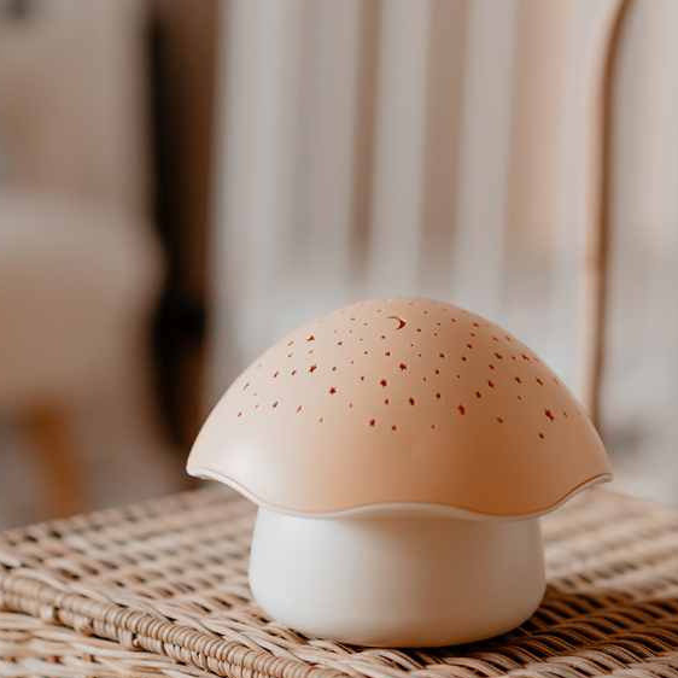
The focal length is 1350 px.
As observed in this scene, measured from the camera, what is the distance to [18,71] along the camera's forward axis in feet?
5.82

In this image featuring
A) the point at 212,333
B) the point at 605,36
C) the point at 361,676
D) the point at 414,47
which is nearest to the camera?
the point at 361,676

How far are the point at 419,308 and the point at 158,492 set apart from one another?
4.22 feet

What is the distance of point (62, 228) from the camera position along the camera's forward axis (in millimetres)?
1581

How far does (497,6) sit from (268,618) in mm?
1324

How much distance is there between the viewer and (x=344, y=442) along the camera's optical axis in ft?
1.76

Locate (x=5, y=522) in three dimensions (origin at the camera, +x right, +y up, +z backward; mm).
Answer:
(-409, -225, -1688)

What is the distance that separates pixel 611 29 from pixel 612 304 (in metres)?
0.76

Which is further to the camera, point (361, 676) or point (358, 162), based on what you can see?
point (358, 162)

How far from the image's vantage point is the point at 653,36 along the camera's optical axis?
61.3 inches

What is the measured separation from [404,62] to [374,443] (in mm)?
1173

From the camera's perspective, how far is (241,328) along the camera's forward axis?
1595mm

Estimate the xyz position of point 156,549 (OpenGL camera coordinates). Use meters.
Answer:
(-0.09, -0.11, -0.70)

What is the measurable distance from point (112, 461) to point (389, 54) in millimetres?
687

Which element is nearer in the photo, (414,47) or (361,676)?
(361,676)

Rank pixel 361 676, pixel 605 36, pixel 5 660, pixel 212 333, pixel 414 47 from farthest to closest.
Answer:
pixel 212 333
pixel 414 47
pixel 605 36
pixel 5 660
pixel 361 676

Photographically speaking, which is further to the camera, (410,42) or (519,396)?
(410,42)

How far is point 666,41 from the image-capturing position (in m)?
1.64

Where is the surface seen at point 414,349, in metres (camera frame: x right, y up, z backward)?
(0.03, 0.00, -0.57)

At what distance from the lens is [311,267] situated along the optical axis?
168 cm

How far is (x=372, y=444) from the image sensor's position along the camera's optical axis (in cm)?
53

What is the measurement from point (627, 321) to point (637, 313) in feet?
0.07

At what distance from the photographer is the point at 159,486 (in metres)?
1.85
